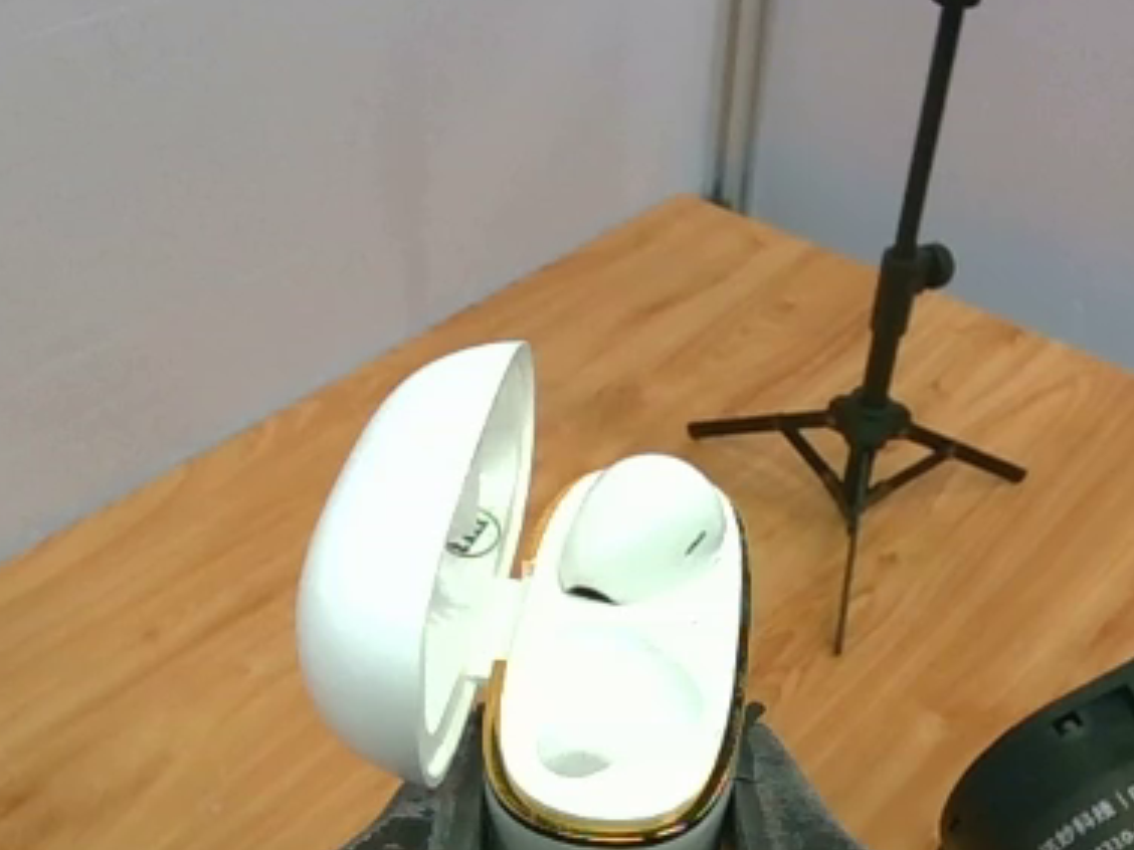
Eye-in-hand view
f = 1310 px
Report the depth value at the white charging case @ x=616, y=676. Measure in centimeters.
11.8 cm.
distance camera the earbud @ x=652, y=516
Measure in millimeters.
131 mm.
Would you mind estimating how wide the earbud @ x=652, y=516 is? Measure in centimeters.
1.4 cm.
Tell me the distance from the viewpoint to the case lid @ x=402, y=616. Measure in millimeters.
102 mm.
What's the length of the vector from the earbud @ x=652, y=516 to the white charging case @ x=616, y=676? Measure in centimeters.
2.0 cm.
